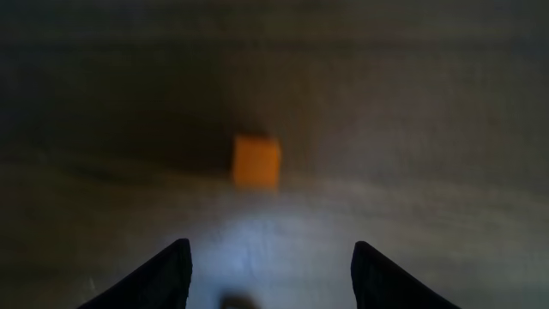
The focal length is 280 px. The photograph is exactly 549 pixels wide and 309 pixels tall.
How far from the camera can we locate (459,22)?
210mm

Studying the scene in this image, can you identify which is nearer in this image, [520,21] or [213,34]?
[213,34]

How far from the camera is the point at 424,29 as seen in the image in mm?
207

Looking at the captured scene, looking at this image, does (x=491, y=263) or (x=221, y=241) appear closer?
(x=221, y=241)

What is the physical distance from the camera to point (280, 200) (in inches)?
7.69

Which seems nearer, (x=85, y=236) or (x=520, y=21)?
(x=85, y=236)

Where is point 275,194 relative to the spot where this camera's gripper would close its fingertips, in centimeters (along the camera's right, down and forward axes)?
(0.5, -0.8, 9.8)

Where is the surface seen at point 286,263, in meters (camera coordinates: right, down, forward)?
(0.012, 0.076, 0.195)

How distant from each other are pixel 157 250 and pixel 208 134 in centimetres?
8.5

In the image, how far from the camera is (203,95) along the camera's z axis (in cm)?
18.6

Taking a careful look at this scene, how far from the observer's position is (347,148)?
0.663 feet

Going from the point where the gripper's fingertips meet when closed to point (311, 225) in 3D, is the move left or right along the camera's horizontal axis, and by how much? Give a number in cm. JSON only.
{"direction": "right", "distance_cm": 3.1}

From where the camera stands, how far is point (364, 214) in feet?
0.661

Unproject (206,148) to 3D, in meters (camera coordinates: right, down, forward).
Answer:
(-0.042, -0.005, 0.187)

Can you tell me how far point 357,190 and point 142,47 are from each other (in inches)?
6.95

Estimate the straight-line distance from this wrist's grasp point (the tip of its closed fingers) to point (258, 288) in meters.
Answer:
0.113

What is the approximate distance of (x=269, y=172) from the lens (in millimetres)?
167

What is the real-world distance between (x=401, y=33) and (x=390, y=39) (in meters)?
0.010

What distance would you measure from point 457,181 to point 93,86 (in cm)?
26.9

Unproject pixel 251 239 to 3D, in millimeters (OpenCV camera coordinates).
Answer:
(-11, 58, 193)

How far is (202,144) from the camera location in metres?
0.187

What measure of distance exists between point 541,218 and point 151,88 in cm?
31.4

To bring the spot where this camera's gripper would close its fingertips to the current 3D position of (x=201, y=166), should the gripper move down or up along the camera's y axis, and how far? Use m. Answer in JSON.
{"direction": "up", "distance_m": 0.028}

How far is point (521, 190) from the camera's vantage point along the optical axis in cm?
22.0

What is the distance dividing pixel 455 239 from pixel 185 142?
214 millimetres
